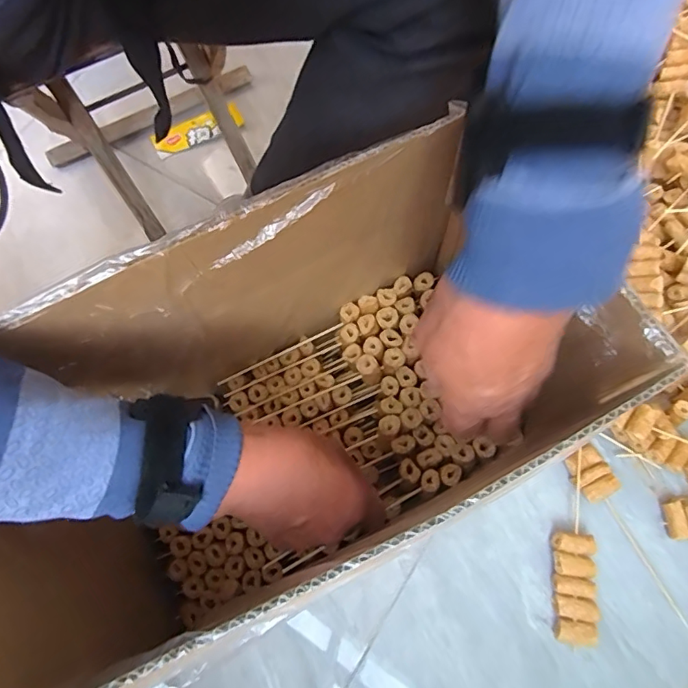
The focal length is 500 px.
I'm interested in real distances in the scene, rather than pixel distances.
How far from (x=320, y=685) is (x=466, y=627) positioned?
0.154 metres

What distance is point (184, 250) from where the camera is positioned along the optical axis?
0.292 metres

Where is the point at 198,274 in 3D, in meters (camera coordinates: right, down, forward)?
(-0.092, -0.044, 0.316)

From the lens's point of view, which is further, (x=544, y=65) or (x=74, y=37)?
(x=74, y=37)

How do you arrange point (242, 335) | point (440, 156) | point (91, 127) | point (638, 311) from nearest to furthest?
point (638, 311)
point (440, 156)
point (242, 335)
point (91, 127)

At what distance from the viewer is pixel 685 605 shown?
1.620ft

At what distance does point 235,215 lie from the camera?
0.289m

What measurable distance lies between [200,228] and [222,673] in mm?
445

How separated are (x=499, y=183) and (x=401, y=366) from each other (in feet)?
0.888

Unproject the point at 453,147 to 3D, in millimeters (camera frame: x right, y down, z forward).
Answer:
(73, -132, 335)

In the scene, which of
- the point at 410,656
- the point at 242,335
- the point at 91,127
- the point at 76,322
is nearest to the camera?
the point at 76,322

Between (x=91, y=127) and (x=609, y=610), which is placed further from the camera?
(x=91, y=127)

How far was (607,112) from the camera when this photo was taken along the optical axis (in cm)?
18.7

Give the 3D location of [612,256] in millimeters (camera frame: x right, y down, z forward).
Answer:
(115, -37, 213)

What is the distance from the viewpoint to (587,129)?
0.190 meters

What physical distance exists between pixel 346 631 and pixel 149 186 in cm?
62.6

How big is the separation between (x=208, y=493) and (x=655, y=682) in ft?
1.607

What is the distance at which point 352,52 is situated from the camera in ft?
1.099

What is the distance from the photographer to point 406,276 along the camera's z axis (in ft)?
1.557

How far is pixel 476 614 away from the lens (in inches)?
19.80

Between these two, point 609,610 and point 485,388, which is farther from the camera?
point 609,610

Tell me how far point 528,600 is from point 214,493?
0.391 meters

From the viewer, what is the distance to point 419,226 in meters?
0.404
